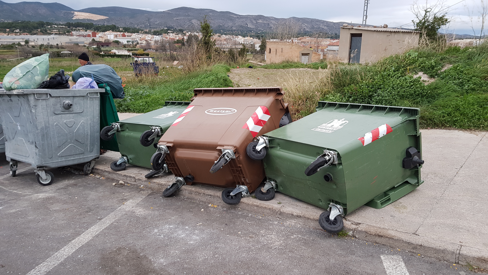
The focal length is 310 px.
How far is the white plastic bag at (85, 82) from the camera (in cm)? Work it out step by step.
Edges: (71, 87), (97, 86)
Actual size: about 40.4 cm
Apparent size = sqrt((97 - 71)^2 + (87 - 86)^2) = 26 px
Distance from the camera = focal length * actual size / apparent size = 310 * 40.4 / 26 = 481.7 cm
